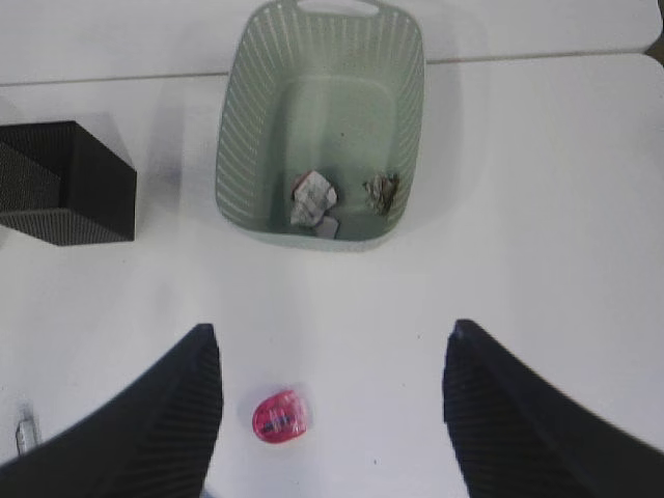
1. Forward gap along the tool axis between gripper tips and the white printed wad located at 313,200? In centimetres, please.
31.6 cm
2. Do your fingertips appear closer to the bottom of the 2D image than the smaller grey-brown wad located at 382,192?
yep
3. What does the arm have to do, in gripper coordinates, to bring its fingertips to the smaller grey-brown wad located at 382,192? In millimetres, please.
right by 54 mm, then down by 87 mm, then forward by 331 mm
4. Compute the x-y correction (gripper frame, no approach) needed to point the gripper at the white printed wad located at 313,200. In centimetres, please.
left by 0.8 cm, then down by 8.8 cm
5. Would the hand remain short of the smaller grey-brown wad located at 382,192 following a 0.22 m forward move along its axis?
yep
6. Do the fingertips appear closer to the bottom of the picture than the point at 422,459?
nope
